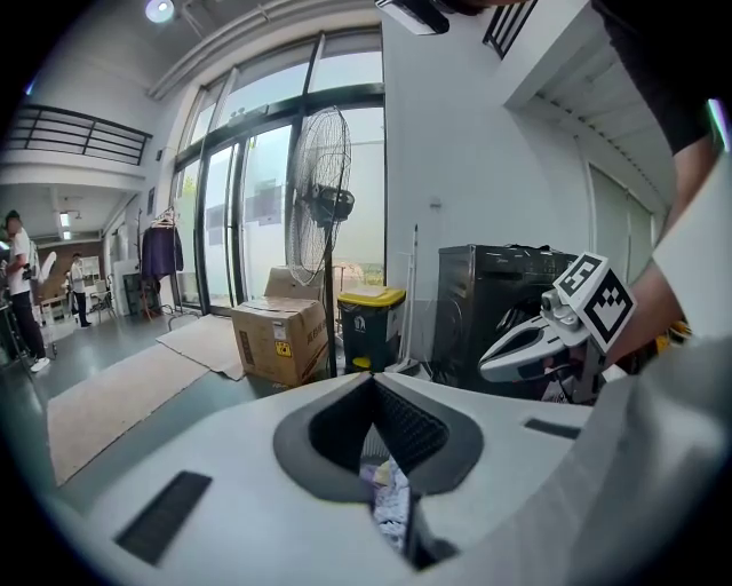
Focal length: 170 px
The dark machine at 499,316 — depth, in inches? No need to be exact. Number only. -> 22
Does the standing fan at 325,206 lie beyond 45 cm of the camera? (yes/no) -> Yes.
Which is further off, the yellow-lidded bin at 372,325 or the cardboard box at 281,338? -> yellow-lidded bin
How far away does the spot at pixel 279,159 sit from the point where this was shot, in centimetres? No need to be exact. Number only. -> 150
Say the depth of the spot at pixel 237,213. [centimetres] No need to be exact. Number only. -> 161
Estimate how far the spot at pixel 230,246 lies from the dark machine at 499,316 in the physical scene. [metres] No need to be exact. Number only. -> 2.47
